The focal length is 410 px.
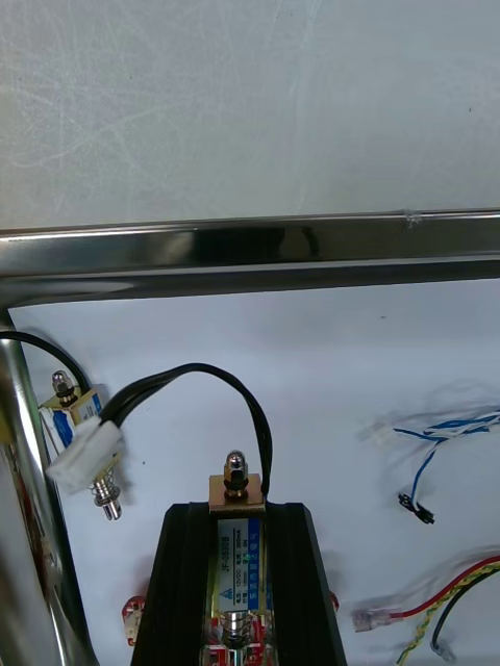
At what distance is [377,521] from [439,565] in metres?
0.042

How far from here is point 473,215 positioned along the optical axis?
104 mm

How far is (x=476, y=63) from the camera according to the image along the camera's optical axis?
12.0 cm

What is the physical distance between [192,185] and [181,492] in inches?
4.53

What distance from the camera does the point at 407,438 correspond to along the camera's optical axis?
159mm

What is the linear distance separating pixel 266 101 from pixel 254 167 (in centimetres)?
1.9

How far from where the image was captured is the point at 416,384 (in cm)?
15.1

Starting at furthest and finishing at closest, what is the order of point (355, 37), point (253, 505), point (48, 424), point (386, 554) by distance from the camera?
1. point (386, 554)
2. point (48, 424)
3. point (355, 37)
4. point (253, 505)

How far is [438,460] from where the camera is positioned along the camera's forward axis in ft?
0.536

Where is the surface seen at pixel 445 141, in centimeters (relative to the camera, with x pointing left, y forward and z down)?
(-6.4, 12.7, -5.7)

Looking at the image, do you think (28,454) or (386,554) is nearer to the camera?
(28,454)

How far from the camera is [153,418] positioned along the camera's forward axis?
149 millimetres

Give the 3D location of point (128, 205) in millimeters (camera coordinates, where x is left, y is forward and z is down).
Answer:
(35, 127, -36)

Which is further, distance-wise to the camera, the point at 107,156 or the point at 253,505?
the point at 107,156

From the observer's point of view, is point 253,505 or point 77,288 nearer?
point 253,505

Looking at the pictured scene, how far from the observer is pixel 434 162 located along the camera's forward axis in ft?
0.421

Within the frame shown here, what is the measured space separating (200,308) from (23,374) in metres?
0.065

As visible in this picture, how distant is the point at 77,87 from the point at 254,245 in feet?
0.232

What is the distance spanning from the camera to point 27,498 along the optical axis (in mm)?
152

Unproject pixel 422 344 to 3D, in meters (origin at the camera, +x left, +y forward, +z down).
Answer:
(-0.065, 0.146, 0.008)

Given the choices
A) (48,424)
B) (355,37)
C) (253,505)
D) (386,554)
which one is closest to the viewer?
(253,505)

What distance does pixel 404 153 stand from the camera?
12.7 centimetres

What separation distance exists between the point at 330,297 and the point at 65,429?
0.324ft
